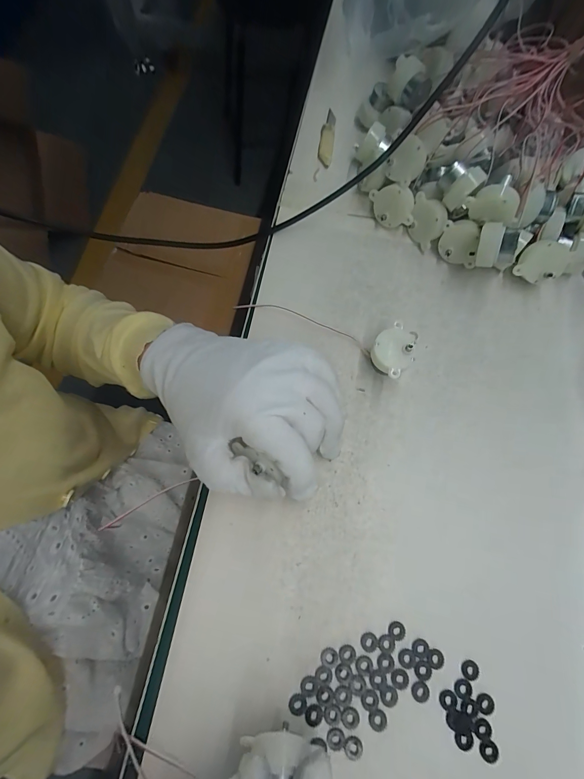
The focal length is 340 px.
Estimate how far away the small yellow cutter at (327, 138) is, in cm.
33.1
